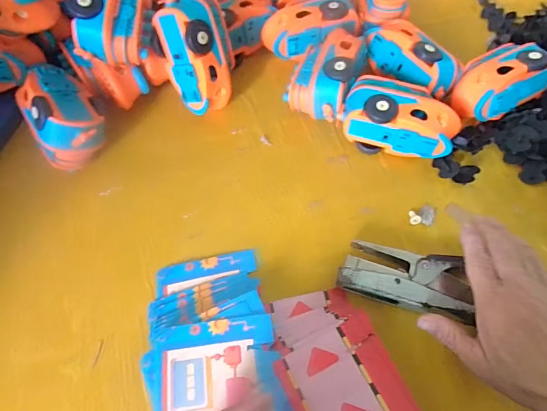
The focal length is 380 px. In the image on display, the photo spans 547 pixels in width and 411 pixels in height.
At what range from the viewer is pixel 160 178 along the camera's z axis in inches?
19.14

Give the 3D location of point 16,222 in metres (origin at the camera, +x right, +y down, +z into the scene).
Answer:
(-0.298, 0.020, 0.448)

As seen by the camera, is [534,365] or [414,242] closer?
[534,365]

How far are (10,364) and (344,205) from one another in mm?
389

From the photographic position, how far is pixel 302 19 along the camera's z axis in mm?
512

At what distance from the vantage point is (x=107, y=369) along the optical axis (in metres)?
0.382

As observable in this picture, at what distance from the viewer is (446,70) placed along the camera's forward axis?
0.475 m

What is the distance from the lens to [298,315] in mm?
394

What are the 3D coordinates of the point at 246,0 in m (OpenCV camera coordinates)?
(-0.039, -0.290, 0.533)

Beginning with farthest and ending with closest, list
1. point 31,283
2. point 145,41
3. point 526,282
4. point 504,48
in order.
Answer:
point 504,48
point 145,41
point 31,283
point 526,282

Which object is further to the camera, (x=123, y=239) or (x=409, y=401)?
(x=123, y=239)

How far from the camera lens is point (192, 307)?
392mm

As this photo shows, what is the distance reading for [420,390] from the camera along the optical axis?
1.214 feet

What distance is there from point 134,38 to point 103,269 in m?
0.265

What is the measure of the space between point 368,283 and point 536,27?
0.476 metres

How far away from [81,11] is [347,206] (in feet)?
1.217

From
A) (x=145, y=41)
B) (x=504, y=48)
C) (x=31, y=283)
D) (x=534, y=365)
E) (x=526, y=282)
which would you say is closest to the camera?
(x=534, y=365)

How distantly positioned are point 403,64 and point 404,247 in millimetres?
242

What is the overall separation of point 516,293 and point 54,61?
610 millimetres

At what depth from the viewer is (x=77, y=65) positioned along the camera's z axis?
49.7cm

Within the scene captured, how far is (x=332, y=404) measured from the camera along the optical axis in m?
0.333

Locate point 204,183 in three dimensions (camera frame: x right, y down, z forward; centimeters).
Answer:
(-8.8, -2.9, 48.5)

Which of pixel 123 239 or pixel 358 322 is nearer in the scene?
pixel 358 322
